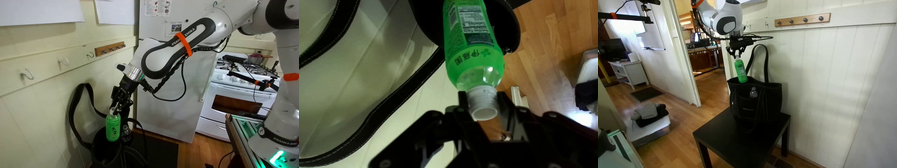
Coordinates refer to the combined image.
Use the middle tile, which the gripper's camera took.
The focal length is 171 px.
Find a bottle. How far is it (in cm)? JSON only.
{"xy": [471, 41], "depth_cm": 17.3}
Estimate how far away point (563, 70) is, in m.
1.33
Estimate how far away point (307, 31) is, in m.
0.27
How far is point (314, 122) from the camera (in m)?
0.25
